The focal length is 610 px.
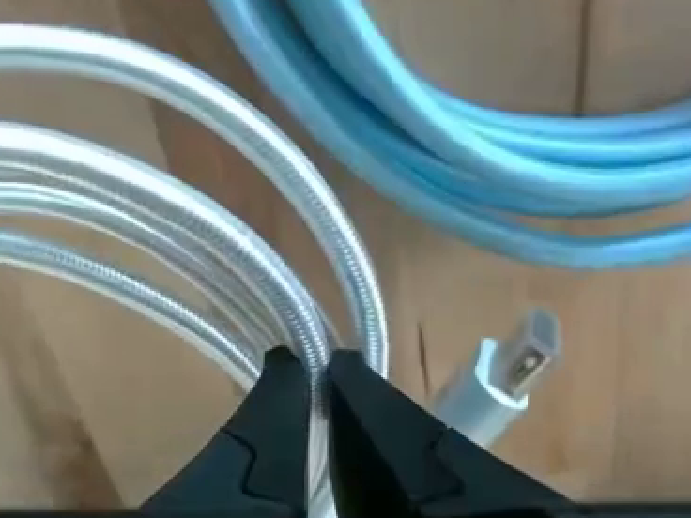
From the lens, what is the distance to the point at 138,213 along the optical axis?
0.101 m

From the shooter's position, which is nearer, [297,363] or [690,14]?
[297,363]

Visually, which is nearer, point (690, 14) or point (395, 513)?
point (395, 513)

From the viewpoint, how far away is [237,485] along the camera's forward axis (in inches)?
2.36

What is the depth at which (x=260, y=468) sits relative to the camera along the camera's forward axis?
64mm

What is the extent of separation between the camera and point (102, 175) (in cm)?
9.5

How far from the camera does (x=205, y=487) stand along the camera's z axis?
59 millimetres

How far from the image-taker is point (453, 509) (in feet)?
0.194

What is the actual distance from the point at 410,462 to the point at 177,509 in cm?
2.7

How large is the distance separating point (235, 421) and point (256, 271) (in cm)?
3.2

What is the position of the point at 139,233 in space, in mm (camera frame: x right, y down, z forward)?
(-35, -4, 101)

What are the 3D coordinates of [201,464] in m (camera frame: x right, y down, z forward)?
(-0.016, 0.022, 0.063)

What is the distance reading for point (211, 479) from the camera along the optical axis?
0.200 ft

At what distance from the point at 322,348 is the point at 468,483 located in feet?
0.143

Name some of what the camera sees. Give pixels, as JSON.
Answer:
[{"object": "light-blue coil", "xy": [517, 154]}]

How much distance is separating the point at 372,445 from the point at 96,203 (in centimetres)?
6.2

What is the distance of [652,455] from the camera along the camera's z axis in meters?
0.237

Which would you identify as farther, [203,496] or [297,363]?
[297,363]
